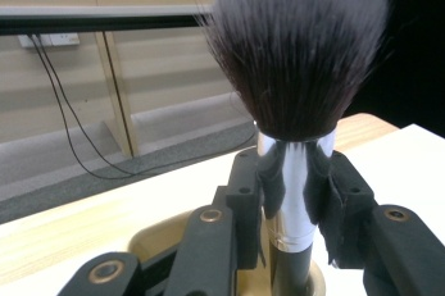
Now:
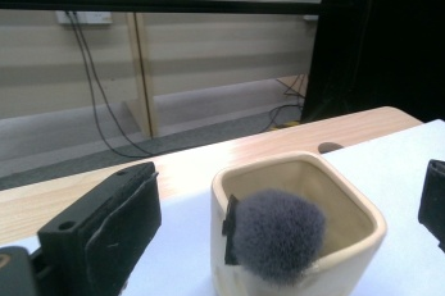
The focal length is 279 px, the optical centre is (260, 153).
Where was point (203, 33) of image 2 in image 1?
[177, 48]
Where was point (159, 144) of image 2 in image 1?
[141, 163]
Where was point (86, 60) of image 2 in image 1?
[54, 83]
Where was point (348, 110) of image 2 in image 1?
hidden
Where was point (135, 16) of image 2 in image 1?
[104, 34]
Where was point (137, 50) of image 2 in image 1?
[110, 69]
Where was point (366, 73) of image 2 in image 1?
hidden
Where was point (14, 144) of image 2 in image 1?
out of view
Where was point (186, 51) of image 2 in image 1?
[161, 67]
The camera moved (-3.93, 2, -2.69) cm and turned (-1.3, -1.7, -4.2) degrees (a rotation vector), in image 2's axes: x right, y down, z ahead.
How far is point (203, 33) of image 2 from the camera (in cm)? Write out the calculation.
Match in image 1: (177, 48)
Lens distortion: small
With the camera's turn undone = (177, 48) rotated by (1.3, 1.7, 4.2) degrees = (193, 36)
Parallax in x = 193 - 203 = -10 px
Pixels from centre = 193 - 260 = -67 px
Depth = (focal length · move right - pixels from centre · move ahead) / parallax = (279 · (-3.93) - (-67) · (-2.69)) / (-10) = (-1096.47 - 180.23) / (-10) = -1276.7 / (-10) = 127.7 cm
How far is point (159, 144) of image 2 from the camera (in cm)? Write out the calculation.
Match in image 1: (141, 163)
Lens distortion: small
With the camera's turn undone = (141, 163) rotated by (1.3, 1.7, 4.2) degrees = (151, 148)
Parallax in x = 151 - 159 = -8 px, too small to triangulate
Depth by eye ≈ 146.8 cm
